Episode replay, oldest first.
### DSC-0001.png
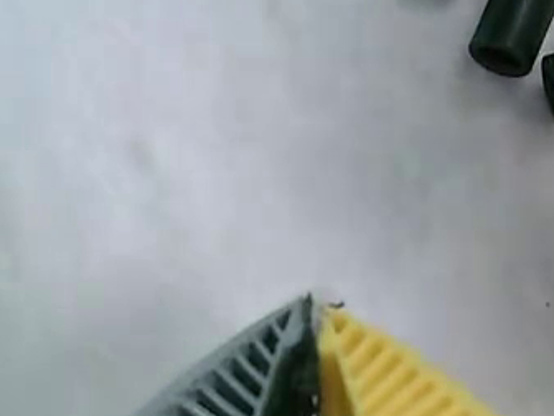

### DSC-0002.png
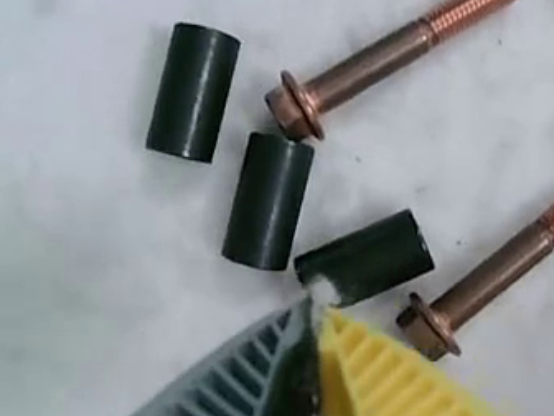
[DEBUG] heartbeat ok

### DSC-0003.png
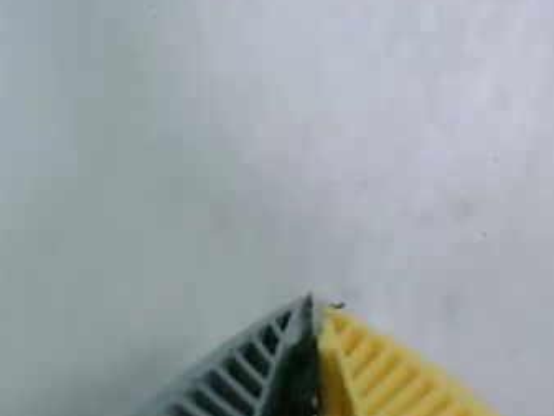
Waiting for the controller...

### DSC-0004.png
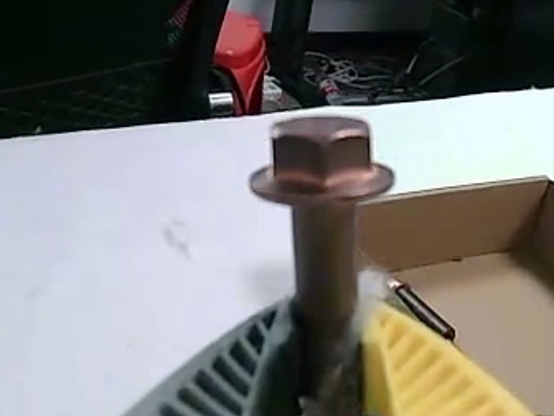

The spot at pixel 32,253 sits 345 mm from the camera.
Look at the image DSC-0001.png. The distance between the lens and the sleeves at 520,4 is 173 mm.
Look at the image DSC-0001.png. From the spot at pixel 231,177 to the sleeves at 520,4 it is 83 mm.
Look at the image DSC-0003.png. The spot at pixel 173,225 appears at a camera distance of 163 mm.
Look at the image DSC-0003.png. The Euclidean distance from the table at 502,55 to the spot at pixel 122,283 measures 94 mm.
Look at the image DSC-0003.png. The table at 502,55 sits 155 mm from the camera.
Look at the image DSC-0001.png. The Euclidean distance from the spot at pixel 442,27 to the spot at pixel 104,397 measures 124 mm.
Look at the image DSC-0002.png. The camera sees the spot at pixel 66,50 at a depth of 194 mm.
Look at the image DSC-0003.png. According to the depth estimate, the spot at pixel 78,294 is 166 mm from the camera.
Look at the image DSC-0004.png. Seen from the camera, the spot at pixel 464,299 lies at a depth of 373 mm.
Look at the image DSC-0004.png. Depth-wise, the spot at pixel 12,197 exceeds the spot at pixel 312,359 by 255 mm.
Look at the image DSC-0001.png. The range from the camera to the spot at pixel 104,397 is 186 mm.
